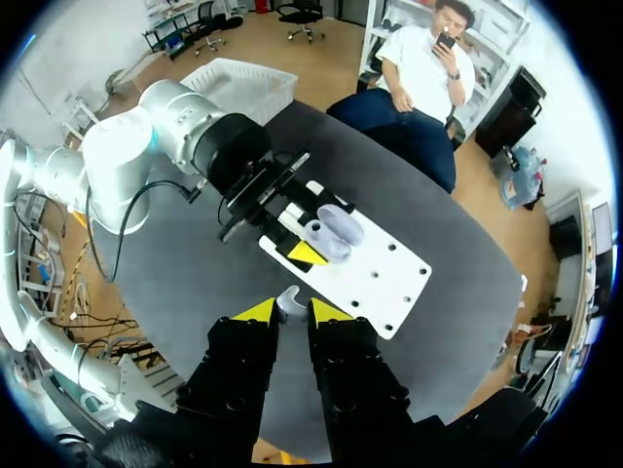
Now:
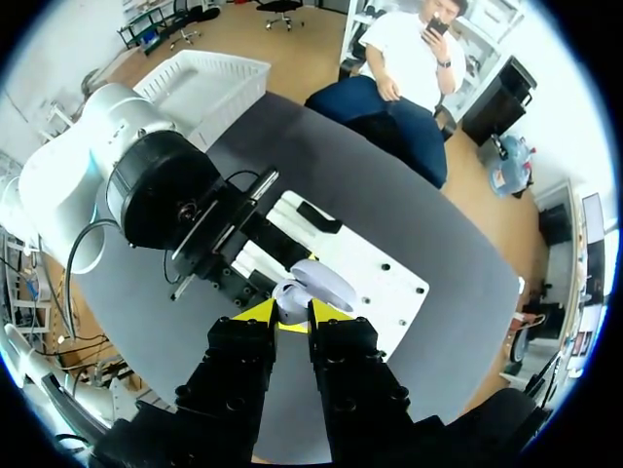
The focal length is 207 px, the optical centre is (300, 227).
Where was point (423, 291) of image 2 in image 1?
[426, 272]
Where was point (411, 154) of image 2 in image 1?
[422, 161]
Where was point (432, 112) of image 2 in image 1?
[444, 123]
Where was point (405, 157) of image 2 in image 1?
[417, 164]
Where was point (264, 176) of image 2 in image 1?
[298, 155]
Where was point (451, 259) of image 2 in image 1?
[452, 248]
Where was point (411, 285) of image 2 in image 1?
[415, 265]
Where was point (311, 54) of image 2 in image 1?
[332, 66]
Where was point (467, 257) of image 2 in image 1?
[468, 248]
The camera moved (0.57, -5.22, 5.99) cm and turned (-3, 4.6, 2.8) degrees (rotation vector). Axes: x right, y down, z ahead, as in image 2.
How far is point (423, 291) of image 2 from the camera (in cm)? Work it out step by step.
Match in image 1: (426, 272)
Lens distortion: too large to triangulate
Depth ≈ 28.7 cm
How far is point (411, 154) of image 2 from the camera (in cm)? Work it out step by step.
Match in image 1: (422, 161)
Lens distortion: too large to triangulate
Depth ≈ 67.1 cm
